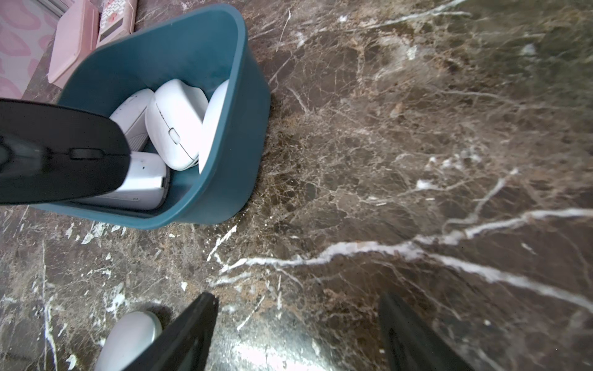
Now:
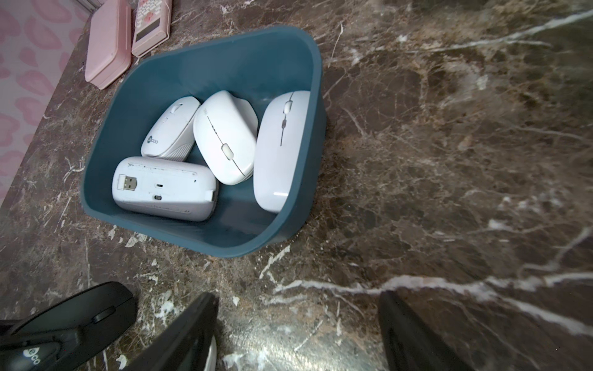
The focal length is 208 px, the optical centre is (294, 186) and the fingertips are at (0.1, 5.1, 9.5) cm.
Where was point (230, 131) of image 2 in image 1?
[177, 115]
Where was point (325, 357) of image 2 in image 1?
[265, 333]
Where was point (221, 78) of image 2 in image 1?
[174, 68]
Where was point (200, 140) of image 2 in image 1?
[150, 127]
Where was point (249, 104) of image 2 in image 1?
[202, 92]
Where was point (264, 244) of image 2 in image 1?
[198, 217]
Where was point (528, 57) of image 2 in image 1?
[451, 26]
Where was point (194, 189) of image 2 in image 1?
[142, 175]
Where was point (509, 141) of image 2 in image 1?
[435, 105]
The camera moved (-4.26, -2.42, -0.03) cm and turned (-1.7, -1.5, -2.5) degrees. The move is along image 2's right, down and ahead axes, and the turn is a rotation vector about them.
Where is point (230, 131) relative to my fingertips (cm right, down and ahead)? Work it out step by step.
Same point in image 1: (177, 115)
Lens distortion: small
Corrected for the turn = (177, 115) rotated by (1.7, 1.5, 2.5) degrees = (186, 104)
Shift in x = 186 - 230 = -44 px
Pixels from centre = 186 - 294 = -108 px
Depth = (focal length * move right - pixels from centre * move ahead) / shift = (208 * (-4.26) - (-108) * (-0.03)) / (-44) = (-886.08 - 3.24) / (-44) = -889.32 / (-44) = 20.2 cm
Right of the camera: about -6.2 cm
Down from the camera: about -5.0 cm
Offset = (right, down, depth) - fingertips = (-6.2, -5.0, 20.2) - (0.1, 5.1, 9.5) = (-6.3, -10.1, 10.7) cm
Would closing now pinch that exact spot? no
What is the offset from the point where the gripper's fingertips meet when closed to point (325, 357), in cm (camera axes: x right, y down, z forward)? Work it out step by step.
Same point in image 1: (265, 333)
Lens distortion: small
Corrected for the turn = (265, 333) rotated by (1.7, 1.5, 2.5) degrees = (265, 322)
Shift in x = 265 - 325 = -60 px
Pixels from centre = 265 - 294 = -29 px
Depth = (focal length * move right - pixels from centre * move ahead) / shift = (208 * (-4.26) - (-29) * (-0.03)) / (-60) = (-886.08 - 0.87) / (-60) = -886.95 / (-60) = 14.8 cm
Right of the camera: about 2.2 cm
Down from the camera: about 11.4 cm
Offset = (right, down, depth) - fingertips = (2.2, 11.4, 14.8) - (0.1, 5.1, 9.5) = (2.1, 6.3, 5.3) cm
Would closing now pinch that exact spot? no
